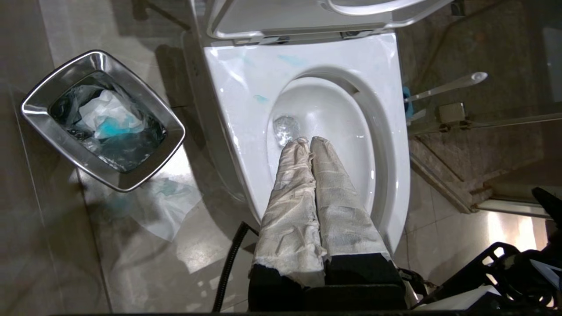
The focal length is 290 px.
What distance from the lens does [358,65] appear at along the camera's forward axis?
53.0 centimetres

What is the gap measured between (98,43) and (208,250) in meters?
0.627

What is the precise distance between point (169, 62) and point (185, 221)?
45.0cm

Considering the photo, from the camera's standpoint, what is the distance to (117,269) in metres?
0.737

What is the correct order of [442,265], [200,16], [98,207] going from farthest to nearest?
1. [442,265]
2. [98,207]
3. [200,16]

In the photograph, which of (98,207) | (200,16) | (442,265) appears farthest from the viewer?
(442,265)

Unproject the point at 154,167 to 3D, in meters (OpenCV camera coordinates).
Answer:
(-0.235, 0.013, 0.522)

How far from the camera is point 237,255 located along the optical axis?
2.804 feet

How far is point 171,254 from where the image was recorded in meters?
0.787

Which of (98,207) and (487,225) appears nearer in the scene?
(98,207)

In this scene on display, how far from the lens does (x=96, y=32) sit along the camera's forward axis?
732 mm

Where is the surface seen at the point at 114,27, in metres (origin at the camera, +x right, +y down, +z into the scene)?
(-0.442, -0.351, 0.747)

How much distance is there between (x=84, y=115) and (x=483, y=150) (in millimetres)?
1355

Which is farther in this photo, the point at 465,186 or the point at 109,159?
the point at 465,186

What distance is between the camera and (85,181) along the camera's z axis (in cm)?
71.0

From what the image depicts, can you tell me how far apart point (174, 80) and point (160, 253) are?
0.486m

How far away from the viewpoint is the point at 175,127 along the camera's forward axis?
0.546 meters

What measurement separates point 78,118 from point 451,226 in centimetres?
125.5

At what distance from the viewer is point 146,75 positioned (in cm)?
77.3

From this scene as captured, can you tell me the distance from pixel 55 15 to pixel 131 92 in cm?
39.0

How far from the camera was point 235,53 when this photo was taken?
0.439m

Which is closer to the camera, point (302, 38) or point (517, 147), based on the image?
point (302, 38)

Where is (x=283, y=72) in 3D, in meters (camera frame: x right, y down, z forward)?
(0.002, -0.143, 0.464)
